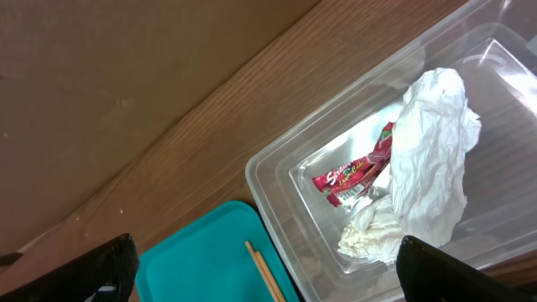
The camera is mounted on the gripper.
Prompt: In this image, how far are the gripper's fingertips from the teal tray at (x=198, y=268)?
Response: 17 inches

